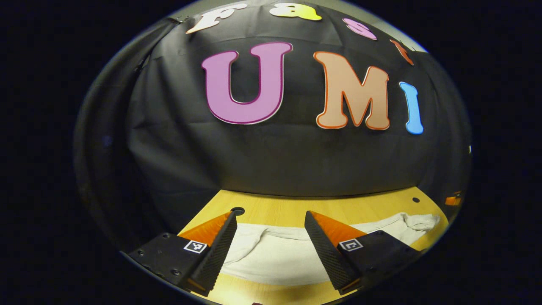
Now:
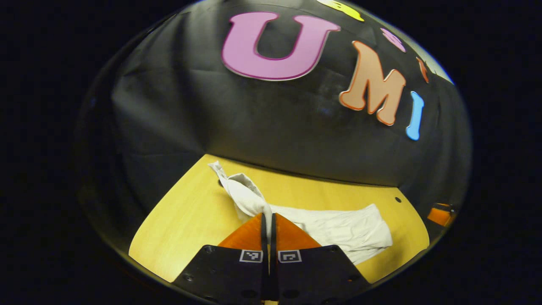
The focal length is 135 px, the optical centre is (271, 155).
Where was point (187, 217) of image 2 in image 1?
hidden
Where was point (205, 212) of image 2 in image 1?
hidden
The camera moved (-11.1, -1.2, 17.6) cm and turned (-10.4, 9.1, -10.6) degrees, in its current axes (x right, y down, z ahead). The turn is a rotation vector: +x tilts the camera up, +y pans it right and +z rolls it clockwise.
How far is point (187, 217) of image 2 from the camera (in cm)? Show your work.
In image 1: hidden, so can't triangulate
Depth ≈ 22.8 cm
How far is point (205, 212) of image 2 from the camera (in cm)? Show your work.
In image 1: hidden, so can't triangulate
Depth ≈ 25.6 cm
